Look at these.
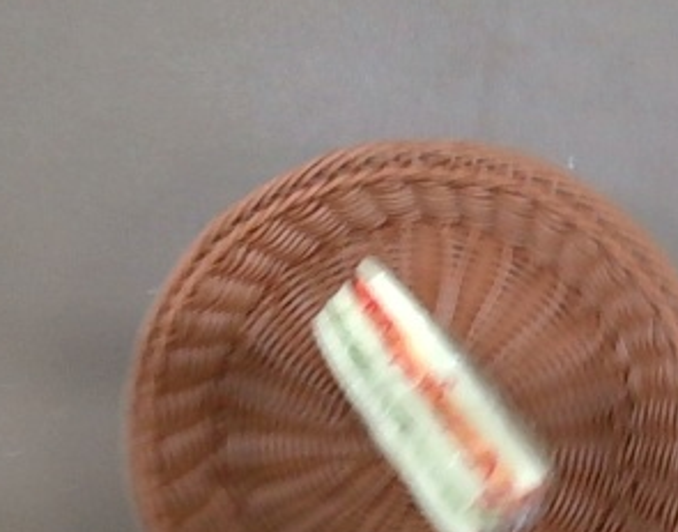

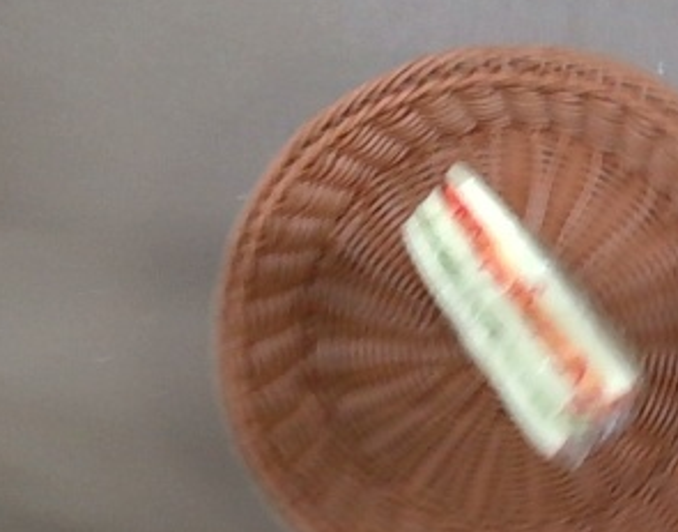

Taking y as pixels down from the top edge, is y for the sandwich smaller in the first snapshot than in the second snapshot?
no
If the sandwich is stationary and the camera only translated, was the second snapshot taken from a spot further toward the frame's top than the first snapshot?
no
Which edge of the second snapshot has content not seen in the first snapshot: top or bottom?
bottom
